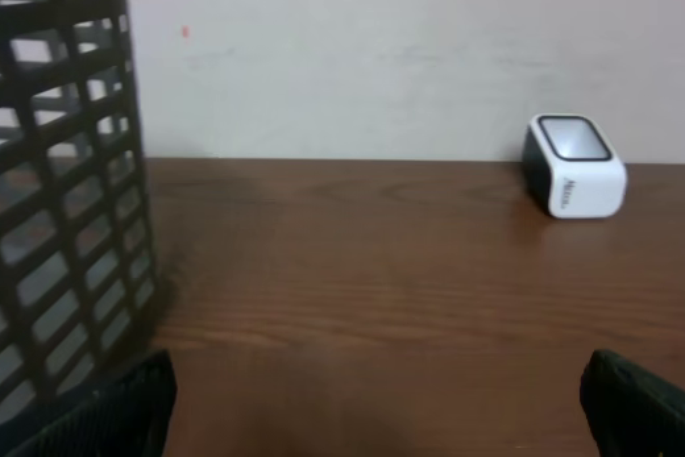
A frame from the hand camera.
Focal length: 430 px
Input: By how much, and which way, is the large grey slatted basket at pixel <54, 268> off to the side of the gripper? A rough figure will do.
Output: 15 centimetres left to line up with the large grey slatted basket at pixel <54, 268>.
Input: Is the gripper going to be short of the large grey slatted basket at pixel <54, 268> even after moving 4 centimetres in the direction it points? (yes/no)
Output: yes
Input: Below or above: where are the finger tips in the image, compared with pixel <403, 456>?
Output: In the image, the finger tips are above pixel <403, 456>.
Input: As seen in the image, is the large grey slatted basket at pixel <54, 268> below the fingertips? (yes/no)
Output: No.
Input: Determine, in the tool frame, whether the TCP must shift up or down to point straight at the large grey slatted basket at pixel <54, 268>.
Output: In the gripper's frame, pointing straight at the large grey slatted basket at pixel <54, 268> requires the gripper to move down.
